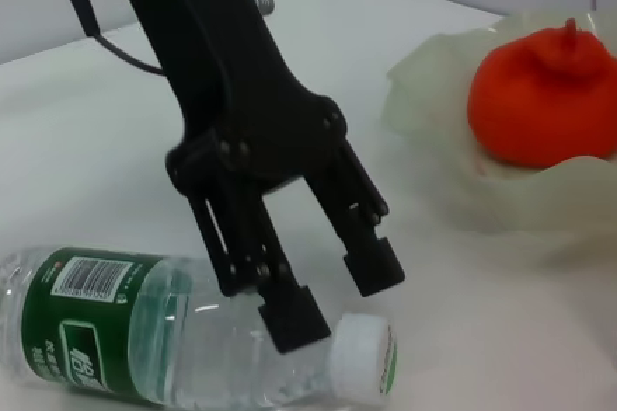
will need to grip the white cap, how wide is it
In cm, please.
2.5
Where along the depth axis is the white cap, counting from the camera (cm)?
31.8
